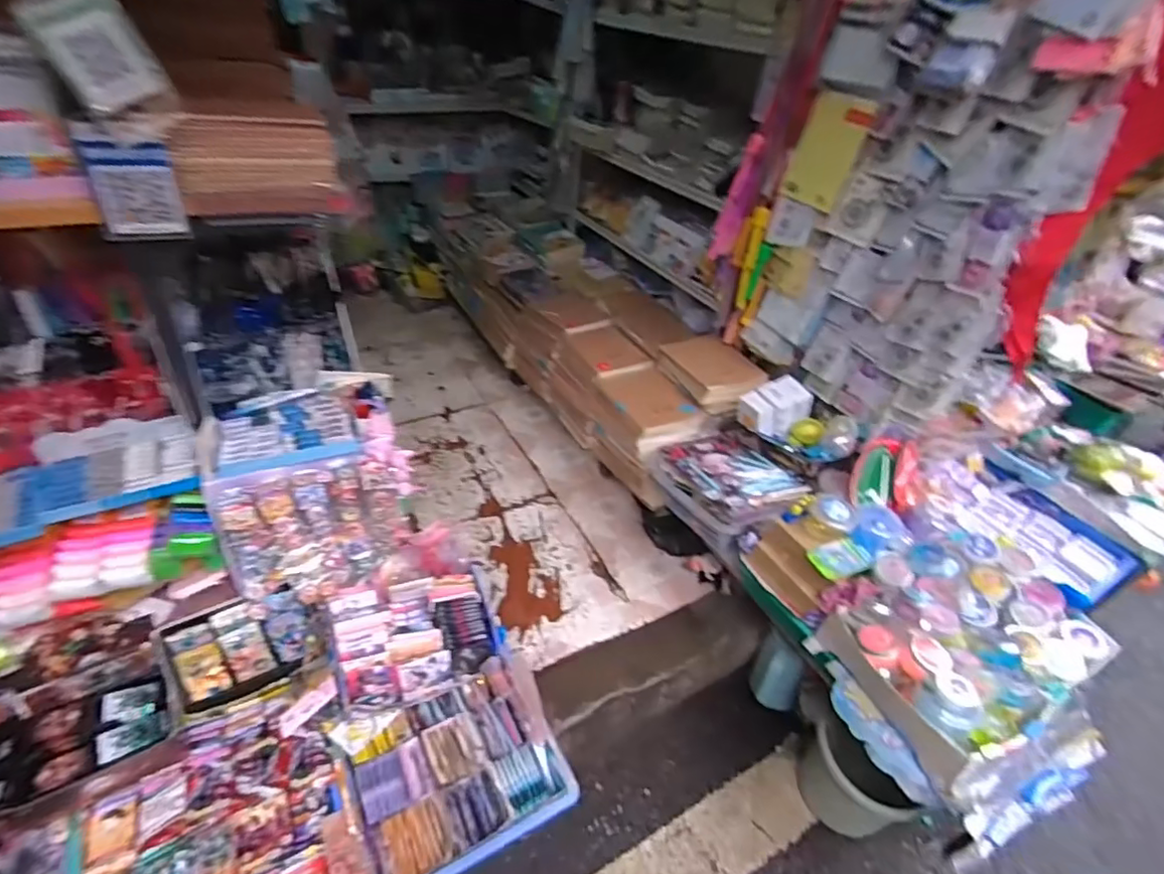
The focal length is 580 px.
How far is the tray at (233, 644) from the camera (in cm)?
108.5
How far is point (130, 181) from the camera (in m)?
0.798
